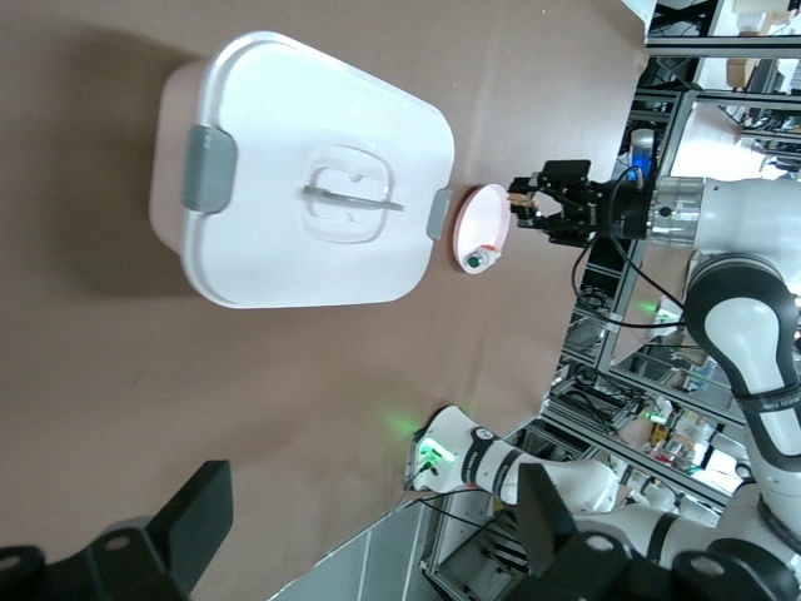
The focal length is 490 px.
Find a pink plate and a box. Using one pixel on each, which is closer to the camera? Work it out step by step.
Pink plate: pixel (479, 217), depth ≈ 96.4 cm
Box: pixel (301, 125), depth ≈ 42.8 cm
Comparison: 42.8 < 96.4
Closer: box
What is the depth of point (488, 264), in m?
1.020
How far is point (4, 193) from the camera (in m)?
0.414
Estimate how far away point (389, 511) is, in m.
1.102
